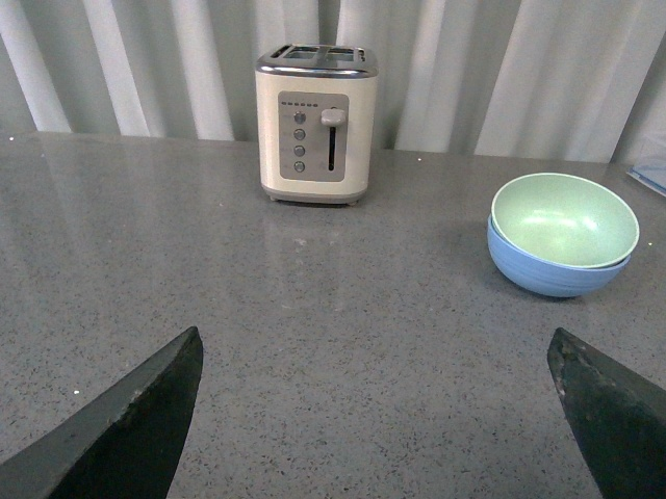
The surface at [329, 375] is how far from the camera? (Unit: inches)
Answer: 12.8 inches
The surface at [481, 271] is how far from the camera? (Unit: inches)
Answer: 18.0 inches
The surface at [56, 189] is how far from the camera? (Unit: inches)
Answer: 23.6 inches
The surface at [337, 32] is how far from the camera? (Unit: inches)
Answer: 27.6 inches
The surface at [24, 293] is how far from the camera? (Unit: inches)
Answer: 15.6 inches
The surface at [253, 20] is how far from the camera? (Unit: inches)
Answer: 27.8 inches
